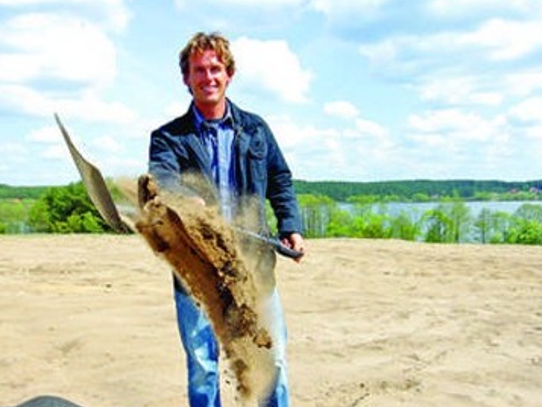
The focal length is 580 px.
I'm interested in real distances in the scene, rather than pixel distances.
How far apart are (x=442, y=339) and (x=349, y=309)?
1557mm

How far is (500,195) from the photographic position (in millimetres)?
46371

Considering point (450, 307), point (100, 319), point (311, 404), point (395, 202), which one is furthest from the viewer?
point (395, 202)

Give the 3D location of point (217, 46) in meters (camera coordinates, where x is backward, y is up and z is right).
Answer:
(-3.17, 0.85, -0.30)

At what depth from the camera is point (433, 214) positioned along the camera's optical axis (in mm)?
22617

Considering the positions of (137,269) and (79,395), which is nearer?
(79,395)

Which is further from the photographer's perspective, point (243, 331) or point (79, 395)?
point (79, 395)

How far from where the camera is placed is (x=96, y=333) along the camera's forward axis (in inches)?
230

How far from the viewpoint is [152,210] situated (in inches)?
105

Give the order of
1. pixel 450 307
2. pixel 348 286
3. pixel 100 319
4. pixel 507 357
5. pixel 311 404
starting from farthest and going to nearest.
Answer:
pixel 348 286 → pixel 450 307 → pixel 100 319 → pixel 507 357 → pixel 311 404

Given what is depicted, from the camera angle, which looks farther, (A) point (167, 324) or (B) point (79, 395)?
(A) point (167, 324)

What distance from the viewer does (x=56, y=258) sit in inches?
446

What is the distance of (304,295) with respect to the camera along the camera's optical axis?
27.2 ft

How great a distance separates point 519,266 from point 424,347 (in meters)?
6.31

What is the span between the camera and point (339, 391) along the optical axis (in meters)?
4.52

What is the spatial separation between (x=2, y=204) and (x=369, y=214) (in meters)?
17.9

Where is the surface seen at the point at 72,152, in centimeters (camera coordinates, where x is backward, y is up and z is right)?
(-267, 24, -94)

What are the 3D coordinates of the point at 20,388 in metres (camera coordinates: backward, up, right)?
(-4.45, -1.49, -2.03)

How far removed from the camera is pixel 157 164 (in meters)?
3.03

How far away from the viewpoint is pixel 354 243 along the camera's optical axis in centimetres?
1569

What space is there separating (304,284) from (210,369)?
601 centimetres

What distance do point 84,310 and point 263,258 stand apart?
4.42 meters

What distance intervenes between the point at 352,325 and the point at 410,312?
1.08 metres
